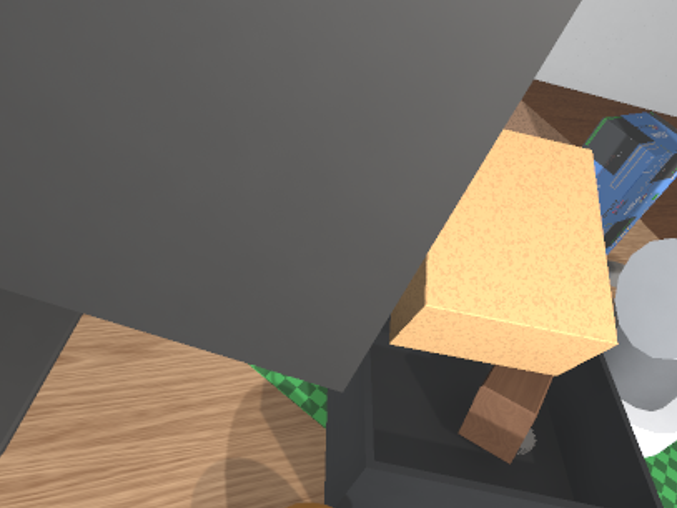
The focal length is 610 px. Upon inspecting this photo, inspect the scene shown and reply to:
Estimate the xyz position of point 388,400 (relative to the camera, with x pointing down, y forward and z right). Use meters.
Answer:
(0.112, 0.471, 0.038)

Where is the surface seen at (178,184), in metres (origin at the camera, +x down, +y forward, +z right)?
(-0.033, 0.280, -0.075)

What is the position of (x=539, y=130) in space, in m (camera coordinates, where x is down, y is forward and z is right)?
(-0.141, 0.703, 0.230)

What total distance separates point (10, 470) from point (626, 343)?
0.45 metres

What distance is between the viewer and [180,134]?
0.26 m

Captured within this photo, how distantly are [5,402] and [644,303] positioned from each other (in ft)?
1.48

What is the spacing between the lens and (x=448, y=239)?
410 millimetres

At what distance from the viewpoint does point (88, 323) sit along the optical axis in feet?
1.42

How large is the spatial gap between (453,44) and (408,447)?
311 mm

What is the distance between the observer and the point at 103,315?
34.7cm

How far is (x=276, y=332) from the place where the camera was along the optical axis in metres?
0.34

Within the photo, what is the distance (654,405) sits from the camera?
509 millimetres

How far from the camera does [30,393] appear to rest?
1.217ft

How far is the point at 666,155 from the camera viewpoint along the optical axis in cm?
56.5

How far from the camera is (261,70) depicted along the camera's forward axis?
240mm
